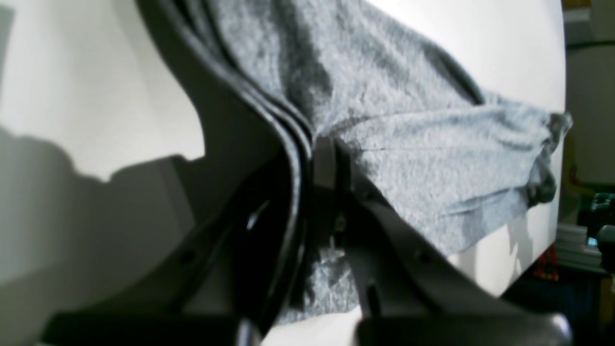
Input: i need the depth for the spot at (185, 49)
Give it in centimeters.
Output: roughly 10.1 cm
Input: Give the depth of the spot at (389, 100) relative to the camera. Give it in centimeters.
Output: roughly 16.7 cm
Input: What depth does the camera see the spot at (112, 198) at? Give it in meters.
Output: roughly 0.096 m
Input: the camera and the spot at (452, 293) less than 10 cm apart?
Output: yes
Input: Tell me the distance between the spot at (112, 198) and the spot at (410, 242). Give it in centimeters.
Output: roughly 10.4 cm
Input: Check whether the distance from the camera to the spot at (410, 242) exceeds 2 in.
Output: yes
